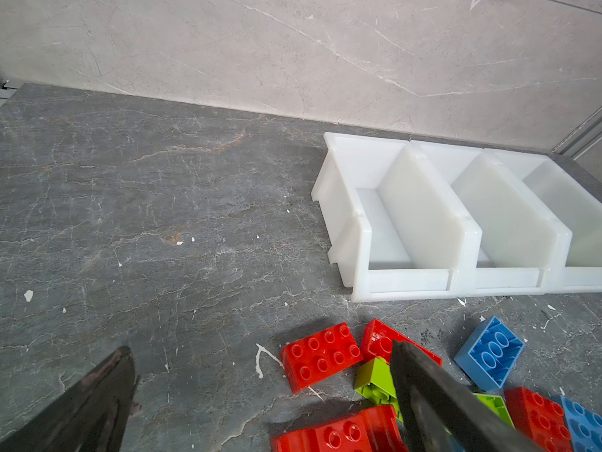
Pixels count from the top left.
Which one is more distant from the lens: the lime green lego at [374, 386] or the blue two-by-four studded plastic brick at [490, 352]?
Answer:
The blue two-by-four studded plastic brick.
